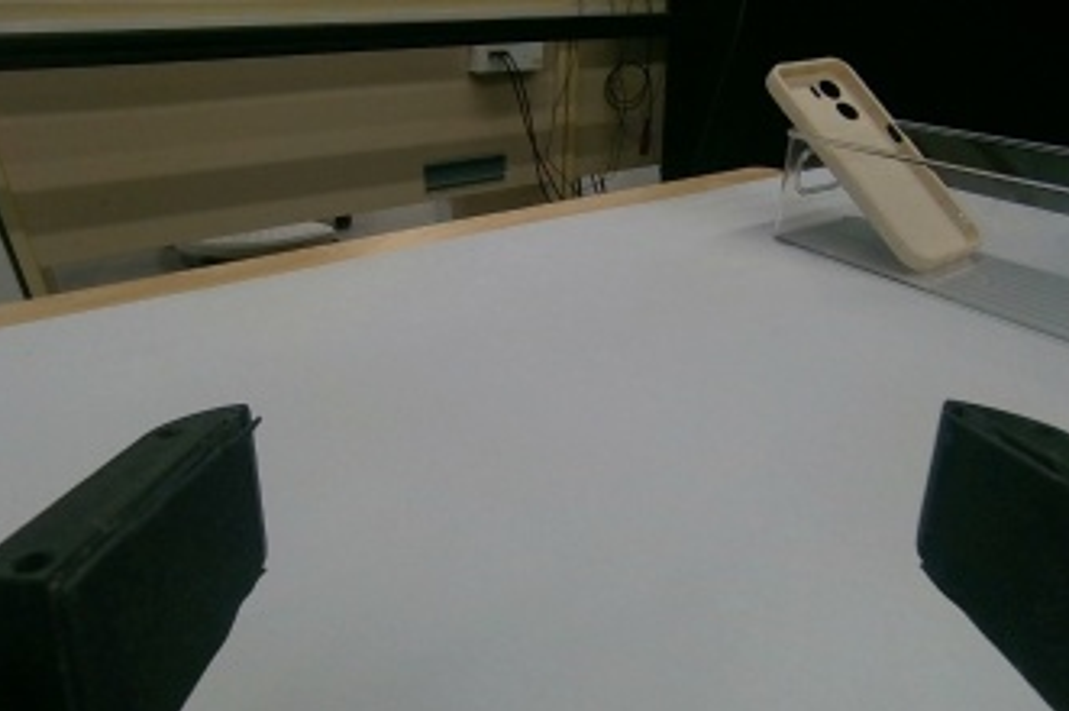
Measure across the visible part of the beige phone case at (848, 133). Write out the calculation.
Actual span ≈ 17.6 cm
Edges: (787, 61), (959, 262)
Apparent span = √((959 - 787)² + (262 - 61)²) = 265 px
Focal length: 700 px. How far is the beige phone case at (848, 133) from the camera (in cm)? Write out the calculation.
Distance from the camera = focal length · actual span / apparent span = 700 · 17.6 / 265 = 46.5 cm
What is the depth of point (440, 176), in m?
1.598
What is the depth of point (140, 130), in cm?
124.7
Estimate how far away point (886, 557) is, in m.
0.222
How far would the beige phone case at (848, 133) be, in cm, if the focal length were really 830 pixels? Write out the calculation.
Distance from the camera = focal length · actual span / apparent span = 830 · 17.6 / 265 = 55.1 cm
